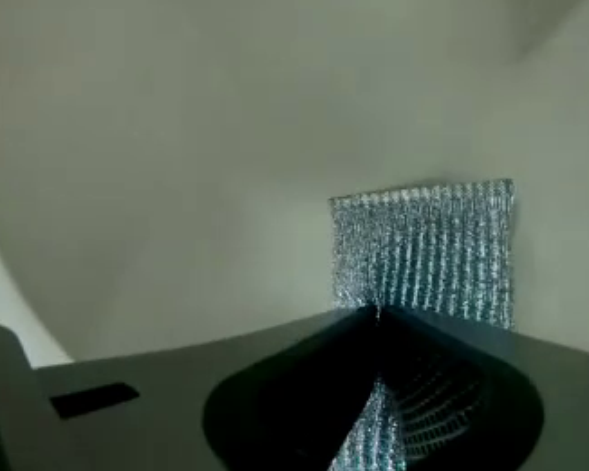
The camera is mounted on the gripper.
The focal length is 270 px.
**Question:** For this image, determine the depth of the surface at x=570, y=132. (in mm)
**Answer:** 68

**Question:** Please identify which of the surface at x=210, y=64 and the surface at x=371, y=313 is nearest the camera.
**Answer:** surface at x=371, y=313

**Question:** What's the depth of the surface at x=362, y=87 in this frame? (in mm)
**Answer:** 104

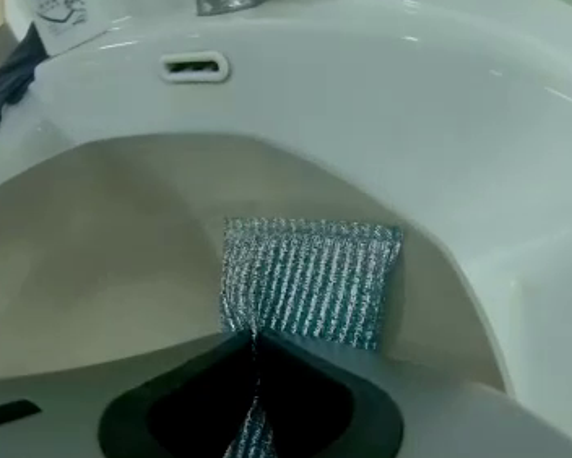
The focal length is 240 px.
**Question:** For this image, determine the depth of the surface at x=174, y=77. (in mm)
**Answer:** 133

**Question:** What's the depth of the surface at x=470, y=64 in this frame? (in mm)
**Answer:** 87

